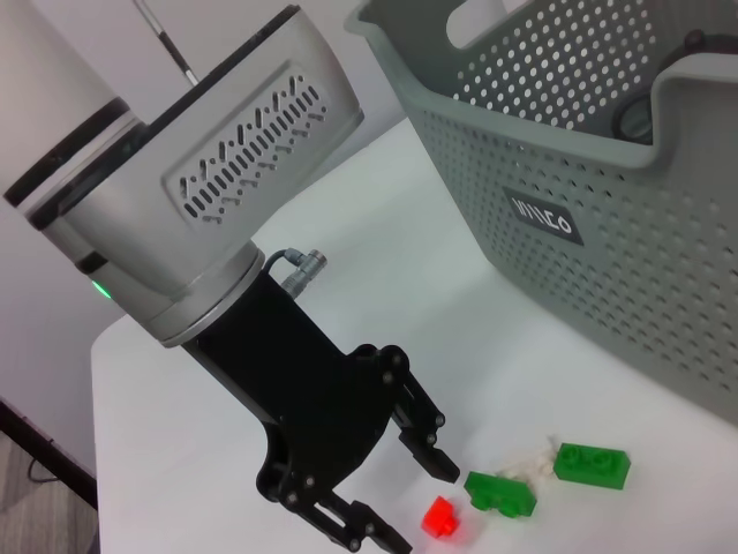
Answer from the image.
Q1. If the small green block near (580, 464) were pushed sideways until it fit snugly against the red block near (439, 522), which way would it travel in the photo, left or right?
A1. left

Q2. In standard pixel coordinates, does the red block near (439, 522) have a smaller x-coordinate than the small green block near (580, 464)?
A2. yes

